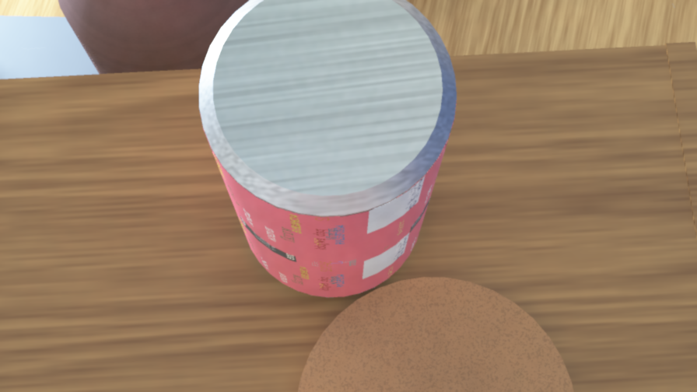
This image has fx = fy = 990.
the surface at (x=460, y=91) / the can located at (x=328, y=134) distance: 145 mm
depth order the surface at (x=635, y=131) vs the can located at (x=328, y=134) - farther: the surface at (x=635, y=131)
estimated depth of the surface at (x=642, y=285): 359 mm
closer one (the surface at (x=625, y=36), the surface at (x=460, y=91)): the surface at (x=460, y=91)
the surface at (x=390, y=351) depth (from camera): 348 mm
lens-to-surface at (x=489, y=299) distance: 353 mm
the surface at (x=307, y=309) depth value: 356 mm
